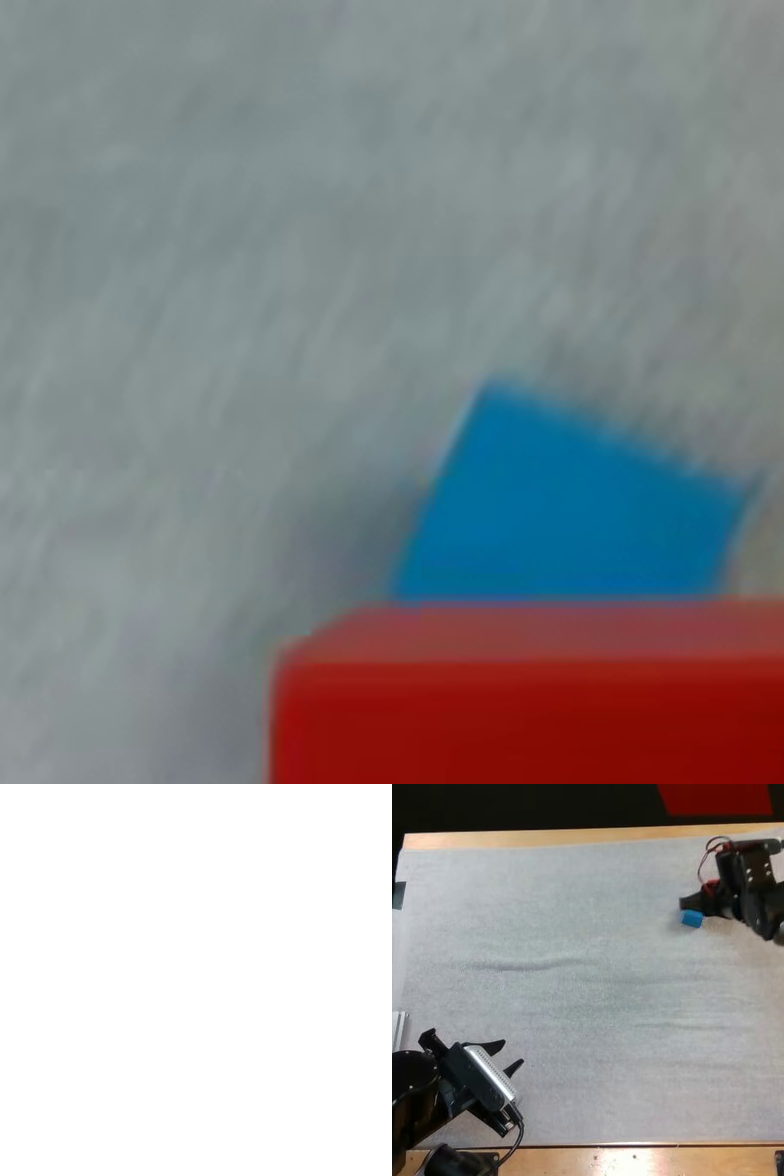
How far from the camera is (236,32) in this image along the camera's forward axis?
0.344m

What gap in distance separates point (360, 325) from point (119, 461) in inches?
1.66

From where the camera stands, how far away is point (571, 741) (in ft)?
0.322

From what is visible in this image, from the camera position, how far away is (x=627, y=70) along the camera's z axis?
1.106ft

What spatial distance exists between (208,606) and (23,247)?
65 millimetres

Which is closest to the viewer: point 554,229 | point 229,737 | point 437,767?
point 437,767

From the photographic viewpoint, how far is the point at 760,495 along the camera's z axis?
12.38 inches

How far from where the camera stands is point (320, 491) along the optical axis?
0.320 metres

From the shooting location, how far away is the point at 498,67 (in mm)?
339

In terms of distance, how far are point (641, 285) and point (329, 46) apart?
6.4 cm

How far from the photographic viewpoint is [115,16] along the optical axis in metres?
0.346

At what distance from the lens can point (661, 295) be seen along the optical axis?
32.5 centimetres

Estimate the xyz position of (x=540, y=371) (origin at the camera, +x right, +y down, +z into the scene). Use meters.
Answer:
(0.023, -0.003, 0.323)

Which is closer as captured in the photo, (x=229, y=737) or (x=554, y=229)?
(x=229, y=737)

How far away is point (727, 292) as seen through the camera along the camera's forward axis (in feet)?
1.065

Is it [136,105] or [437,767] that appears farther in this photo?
[136,105]

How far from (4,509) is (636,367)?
9.8cm

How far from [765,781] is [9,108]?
0.265 meters

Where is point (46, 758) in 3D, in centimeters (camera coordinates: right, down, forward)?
(-5.0, 5.3, 31.1)

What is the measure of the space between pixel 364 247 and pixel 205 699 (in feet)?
0.244

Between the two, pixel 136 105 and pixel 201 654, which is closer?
pixel 201 654

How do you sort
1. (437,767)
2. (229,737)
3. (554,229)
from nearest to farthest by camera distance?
(437,767) → (229,737) → (554,229)

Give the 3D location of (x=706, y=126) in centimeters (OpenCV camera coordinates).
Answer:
(5.0, -4.3, 33.3)
